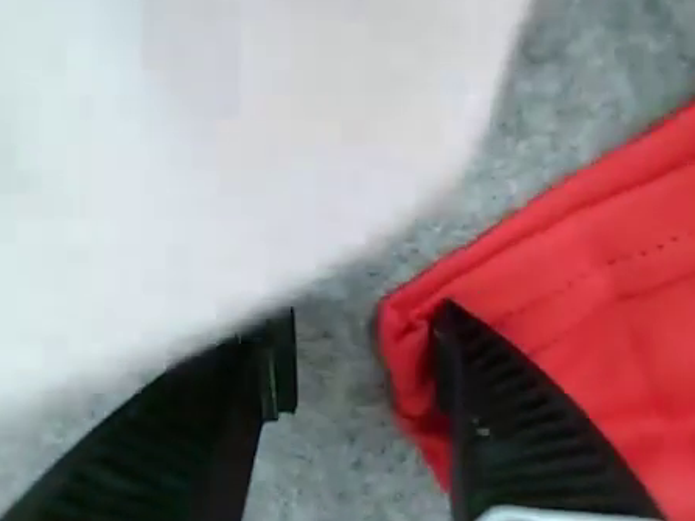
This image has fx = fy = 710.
pixel [61, 514] or pixel [541, 184] nearer camera: pixel [61, 514]
spatial distance pixel [496, 372] to pixel [630, 64]: 2 inches
pixel [496, 372] z distance from camera: 4 inches
nearer of pixel [128, 518] and pixel [268, 350]: pixel [128, 518]
